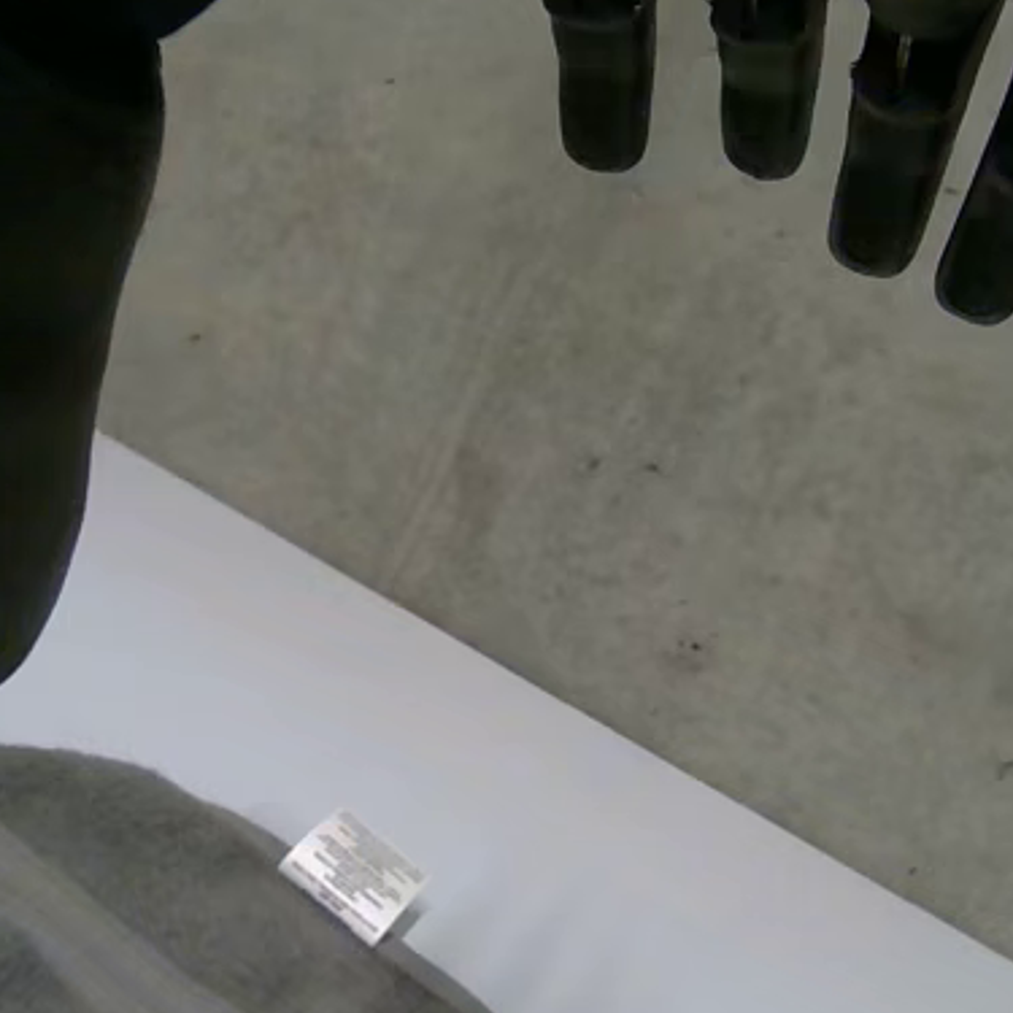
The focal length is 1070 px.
Depth to the small white label @ (341, 863), please. Answer in cm.

about 39.2 centimeters

Is the small white label @ (341, 863)'s width under 10 centimeters? Reply YES or NO.

YES

